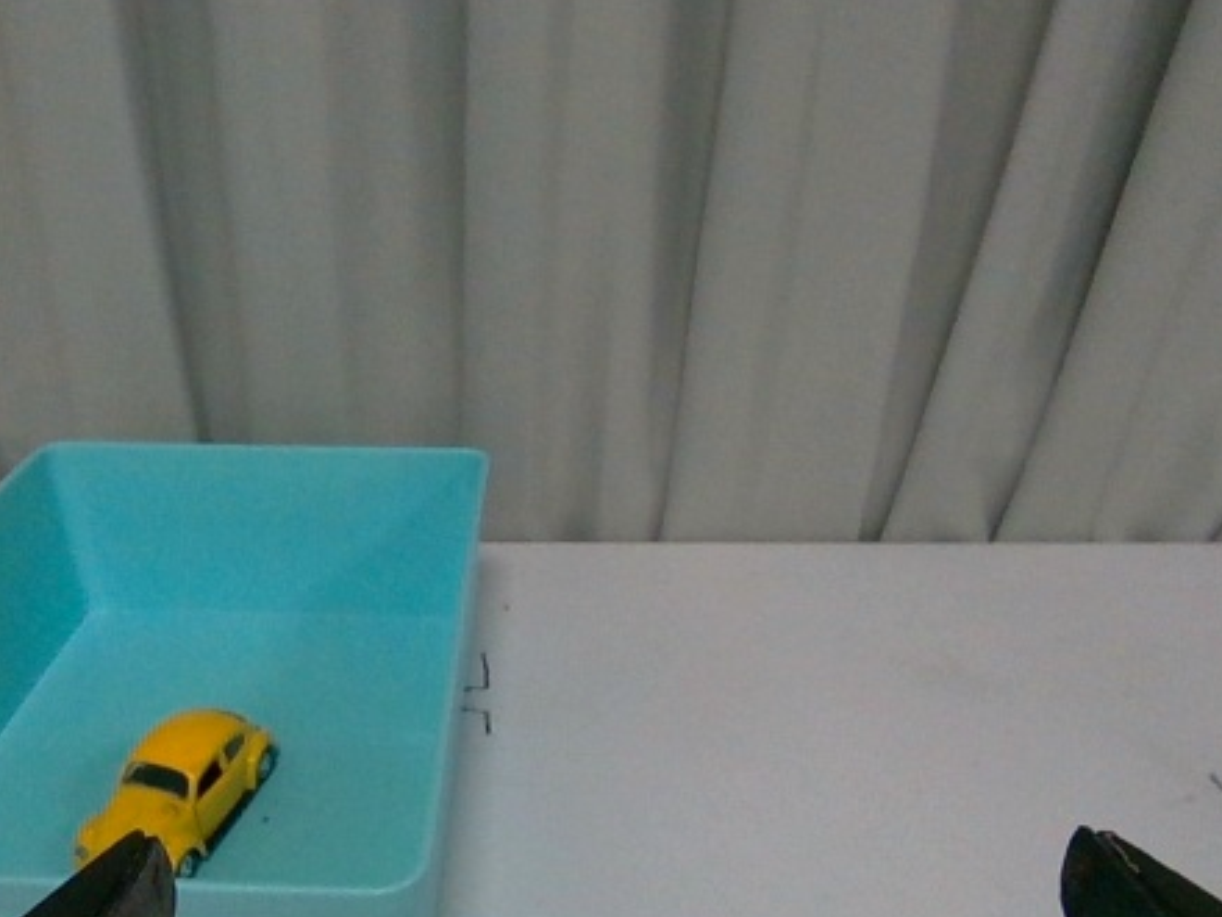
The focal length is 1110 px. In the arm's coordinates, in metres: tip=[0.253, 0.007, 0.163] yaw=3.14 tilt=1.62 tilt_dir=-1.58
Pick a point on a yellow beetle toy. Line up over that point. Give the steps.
Yellow beetle toy: pixel (181, 782)
Spot straight below the gripper: below the image
Error right in the image ≈ -0.125 m
Error up in the image ≈ 0.265 m
Image right, in the arm's axes = (cos(yaw), sin(yaw)) = (cos(3.14), sin(3.14)) = (-1.000, 0.002)
Image up, in the arm's axes = (-sin(yaw), cos(yaw)) = (-0.002, -1.000)
Move = error right × image right + error up × image up = -0.125 × (-1.000, 0.002) + 0.265 × (-0.002, -1.000) = (0.124, -0.265) m
Goal = tip + move = (0.253, 0.007) + (0.124, -0.265) = (0.377, -0.258) m
Length of the move = √(0.124² + (-0.265)²) = 0.293 m
Lined up before the move (within 0.02 m)? 0.293 ≥ 0.02, so no
